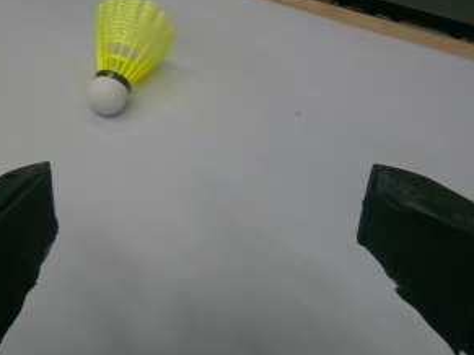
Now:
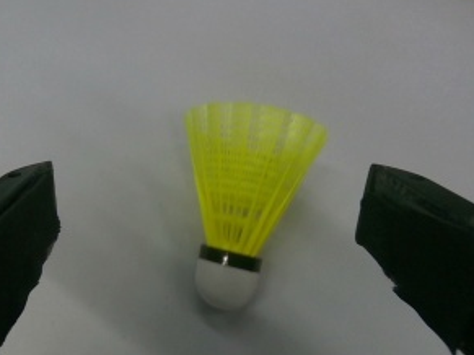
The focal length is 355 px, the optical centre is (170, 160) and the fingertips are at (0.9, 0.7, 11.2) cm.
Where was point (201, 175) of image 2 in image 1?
[102, 33]
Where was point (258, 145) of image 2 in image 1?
[139, 19]
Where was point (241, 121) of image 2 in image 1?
[133, 2]
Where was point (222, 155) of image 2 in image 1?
[118, 21]
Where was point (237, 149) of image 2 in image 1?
[127, 17]
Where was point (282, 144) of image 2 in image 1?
[152, 23]
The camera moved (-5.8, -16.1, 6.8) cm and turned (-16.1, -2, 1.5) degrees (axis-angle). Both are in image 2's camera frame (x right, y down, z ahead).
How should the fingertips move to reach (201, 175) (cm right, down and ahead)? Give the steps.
In image 1: (102, 33)
Lens distortion: small
With the camera's turn undone = (102, 33) rotated by (16.1, 2, -1.5) degrees = (100, -92)
Parallax in y = -92 - 175 = -267 px
Pixels from centre = -92 - 160 = -252 px
Depth = (focal length * move down - pixels from centre * move ahead) / parallax = (355 * (-16.1) - (-252) * 6.8) / (-267) = (-5715.5 - (-1713.6)) / (-267) = -4001.9 / (-267) = 15.0 cm
Right of the camera = (x - centre x) * depth / focal length = (201 - 170) * 15.0 / 355 = 1.3 cm
Down from the camera = (y - centre y) * depth / focal length = (175 - 160) * 15.0 / 355 = 0.6 cm
Offset = (right, down, depth) - fingertips = (1.3, 0.6, 15.0) - (0.9, 0.7, 11.2) = (0.4, -0.1, 3.8) cm
Between the fingers? no
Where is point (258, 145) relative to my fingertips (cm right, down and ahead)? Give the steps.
In image 1: (139, 19)
Lens distortion: small
With the camera's turn undone = (139, 19) rotated by (16.1, 2, -1.5) degrees = (141, -113)
Parallax in y = -113 - 145 = -258 px
Pixels from centre = -113 - 160 = -273 px
Depth = (focal length * move down - pixels from centre * move ahead) / parallax = (355 * (-16.1) - (-273) * 6.8) / (-258) = (-5715.5 - (-1856.4)) / (-258) = -3859.1 / (-258) = 15.0 cm
Right of the camera = (x - centre x) * depth / focal length = (258 - 170) * 15.0 / 355 = 3.7 cm
Down from the camera = (y - centre y) * depth / focal length = (145 - 160) * 15.0 / 355 = -0.6 cm
Offset = (right, down, depth) - fingertips = (3.7, -0.6, 15.0) - (0.9, 0.7, 11.2) = (2.8, -1.3, 3.8) cm
Between the fingers? no
